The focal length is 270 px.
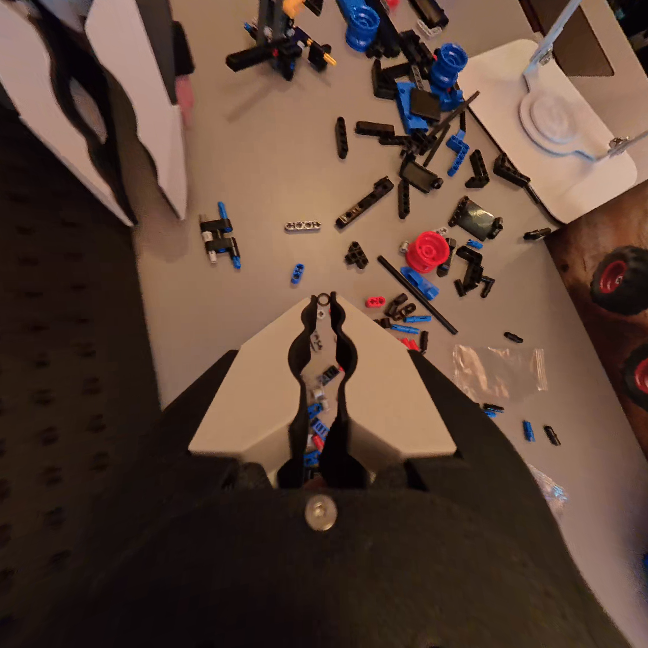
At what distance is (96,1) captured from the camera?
4.71 inches

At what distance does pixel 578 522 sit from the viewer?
0.736 feet

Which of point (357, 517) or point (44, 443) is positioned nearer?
point (357, 517)

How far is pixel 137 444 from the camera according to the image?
0.161 m

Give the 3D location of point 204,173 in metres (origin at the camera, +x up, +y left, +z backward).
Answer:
(0.124, 0.098, -0.224)

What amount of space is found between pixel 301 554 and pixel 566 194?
41.4cm

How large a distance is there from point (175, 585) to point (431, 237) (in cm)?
25.4

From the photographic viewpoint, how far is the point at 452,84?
29.0 cm

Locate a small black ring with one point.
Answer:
[323, 299]

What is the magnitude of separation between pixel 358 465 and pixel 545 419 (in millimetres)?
176

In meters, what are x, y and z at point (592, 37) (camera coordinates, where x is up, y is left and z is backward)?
(0.402, -0.376, -0.381)

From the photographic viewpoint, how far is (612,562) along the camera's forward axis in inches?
8.76

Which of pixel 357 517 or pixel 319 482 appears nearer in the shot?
pixel 357 517

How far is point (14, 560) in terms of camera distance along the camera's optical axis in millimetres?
138

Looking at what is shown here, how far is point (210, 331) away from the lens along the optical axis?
0.655ft

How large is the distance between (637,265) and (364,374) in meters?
0.280

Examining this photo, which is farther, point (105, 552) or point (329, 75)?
point (329, 75)

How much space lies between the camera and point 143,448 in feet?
0.209
